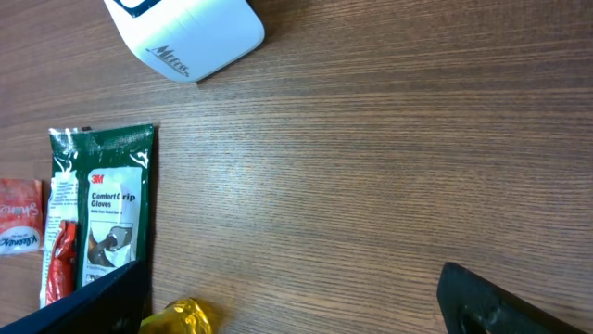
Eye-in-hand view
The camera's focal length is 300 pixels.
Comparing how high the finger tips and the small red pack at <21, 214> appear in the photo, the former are lower.
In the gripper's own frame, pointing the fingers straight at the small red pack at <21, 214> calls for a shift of 27.1 cm to the left and 9.5 cm down.
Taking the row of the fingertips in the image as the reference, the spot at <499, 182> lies above it.
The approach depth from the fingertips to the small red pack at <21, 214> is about 17.5 cm.
